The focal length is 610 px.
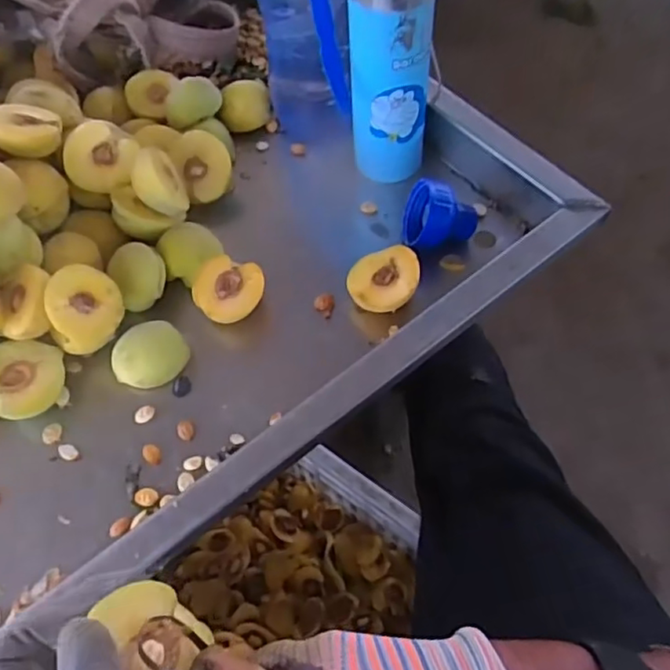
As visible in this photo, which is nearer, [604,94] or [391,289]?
[391,289]

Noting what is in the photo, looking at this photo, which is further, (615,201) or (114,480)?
(615,201)

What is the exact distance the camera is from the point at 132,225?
21.80 inches

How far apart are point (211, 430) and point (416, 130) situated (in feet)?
1.052

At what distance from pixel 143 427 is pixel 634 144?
112.8cm

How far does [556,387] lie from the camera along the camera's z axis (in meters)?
0.931

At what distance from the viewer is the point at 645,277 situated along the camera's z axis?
1118 mm

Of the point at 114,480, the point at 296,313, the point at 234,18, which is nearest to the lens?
the point at 114,480

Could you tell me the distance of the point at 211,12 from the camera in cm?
69.0

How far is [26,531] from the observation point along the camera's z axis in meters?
0.446

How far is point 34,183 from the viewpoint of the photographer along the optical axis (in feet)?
1.722

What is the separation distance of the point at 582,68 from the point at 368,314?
1061 mm

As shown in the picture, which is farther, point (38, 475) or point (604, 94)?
point (604, 94)

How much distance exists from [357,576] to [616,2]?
4.922 ft

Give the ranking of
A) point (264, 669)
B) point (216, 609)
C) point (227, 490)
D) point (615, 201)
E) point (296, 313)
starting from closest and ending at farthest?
point (264, 669) < point (227, 490) < point (296, 313) < point (216, 609) < point (615, 201)

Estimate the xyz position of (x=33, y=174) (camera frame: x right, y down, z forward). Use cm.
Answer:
(-25.9, -13.8, 52.5)

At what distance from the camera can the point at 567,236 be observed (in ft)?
1.614

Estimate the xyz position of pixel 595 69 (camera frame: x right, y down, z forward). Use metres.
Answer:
(0.547, -0.557, 1.282)

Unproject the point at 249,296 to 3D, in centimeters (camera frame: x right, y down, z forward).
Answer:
(-7.4, -3.3, 52.5)

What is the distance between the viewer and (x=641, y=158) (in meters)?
1.195

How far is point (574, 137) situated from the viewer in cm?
119.8

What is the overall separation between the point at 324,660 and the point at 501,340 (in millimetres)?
764

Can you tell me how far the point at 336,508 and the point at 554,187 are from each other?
0.401 metres
